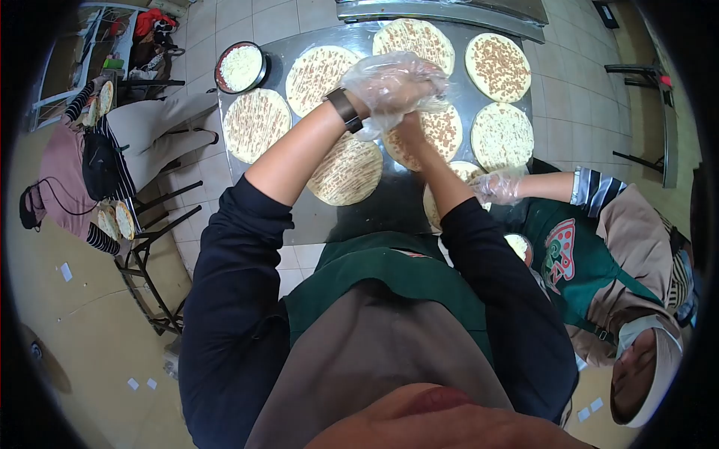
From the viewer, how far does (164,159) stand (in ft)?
2.29

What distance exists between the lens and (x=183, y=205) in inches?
57.30

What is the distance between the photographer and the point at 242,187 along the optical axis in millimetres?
246

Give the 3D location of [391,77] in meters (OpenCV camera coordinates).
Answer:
(0.034, -0.149, 0.202)

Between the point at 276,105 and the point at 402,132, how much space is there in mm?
329

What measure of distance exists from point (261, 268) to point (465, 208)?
0.34 meters

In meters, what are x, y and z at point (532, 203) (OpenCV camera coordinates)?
(0.534, -0.057, 0.558)

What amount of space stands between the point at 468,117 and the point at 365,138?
0.28 m

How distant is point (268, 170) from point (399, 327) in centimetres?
20.3

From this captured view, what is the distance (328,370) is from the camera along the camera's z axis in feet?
0.46

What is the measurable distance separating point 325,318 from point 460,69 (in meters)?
0.61

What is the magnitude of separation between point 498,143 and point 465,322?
0.49m

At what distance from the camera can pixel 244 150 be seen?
537 millimetres

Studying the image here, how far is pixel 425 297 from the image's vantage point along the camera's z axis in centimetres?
19.1

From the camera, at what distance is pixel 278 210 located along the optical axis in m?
0.28

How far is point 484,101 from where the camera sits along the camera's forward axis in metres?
0.48

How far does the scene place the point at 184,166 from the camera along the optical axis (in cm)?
133.5

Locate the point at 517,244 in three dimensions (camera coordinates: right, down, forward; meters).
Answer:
(0.425, 0.063, 0.508)
